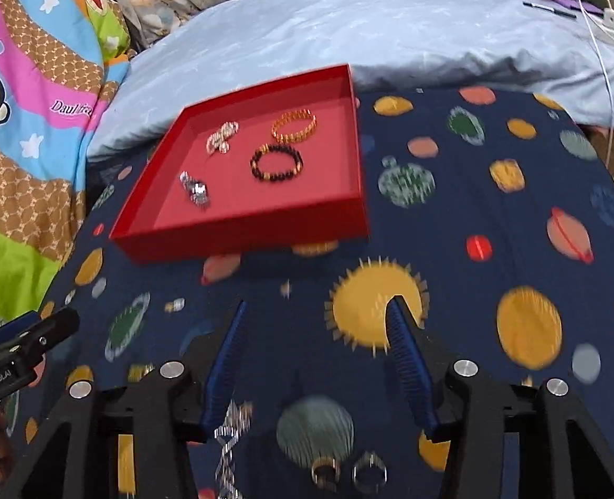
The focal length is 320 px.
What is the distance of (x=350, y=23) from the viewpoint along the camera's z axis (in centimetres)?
49.9

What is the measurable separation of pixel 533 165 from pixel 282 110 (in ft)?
1.04

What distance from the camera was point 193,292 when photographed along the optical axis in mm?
270

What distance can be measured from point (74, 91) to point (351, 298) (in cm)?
76.2

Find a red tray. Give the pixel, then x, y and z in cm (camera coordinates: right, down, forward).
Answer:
(236, 241), at (-5.7, -0.6, 26.3)

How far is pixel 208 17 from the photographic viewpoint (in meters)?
0.84

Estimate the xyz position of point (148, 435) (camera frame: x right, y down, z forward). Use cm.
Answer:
(-3.4, 4.0, 5.6)

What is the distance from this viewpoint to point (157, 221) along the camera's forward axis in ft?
1.13

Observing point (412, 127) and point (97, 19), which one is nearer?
point (412, 127)

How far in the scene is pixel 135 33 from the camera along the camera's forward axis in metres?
0.85

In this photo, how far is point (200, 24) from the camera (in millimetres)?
819

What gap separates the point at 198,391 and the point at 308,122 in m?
0.36

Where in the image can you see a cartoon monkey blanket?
(0,84)

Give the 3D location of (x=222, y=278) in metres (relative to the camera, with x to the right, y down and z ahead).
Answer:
(-0.071, 0.025, 0.270)

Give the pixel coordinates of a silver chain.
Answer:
[229,462]

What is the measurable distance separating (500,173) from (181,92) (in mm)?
498

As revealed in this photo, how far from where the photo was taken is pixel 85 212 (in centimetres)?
46.7

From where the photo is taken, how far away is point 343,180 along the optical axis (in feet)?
0.98

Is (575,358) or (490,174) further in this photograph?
(490,174)

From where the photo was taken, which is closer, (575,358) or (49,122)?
(575,358)
